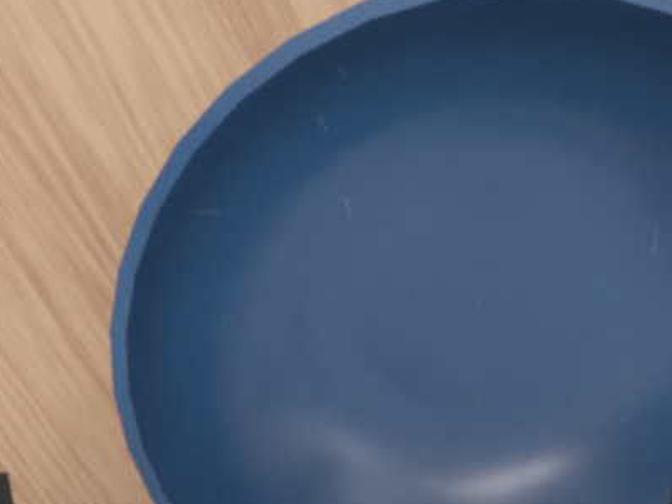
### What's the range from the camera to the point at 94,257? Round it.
Approximately 18 cm.

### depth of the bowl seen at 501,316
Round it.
It's about 18 cm away.

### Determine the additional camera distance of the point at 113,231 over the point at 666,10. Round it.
Approximately 6 cm.

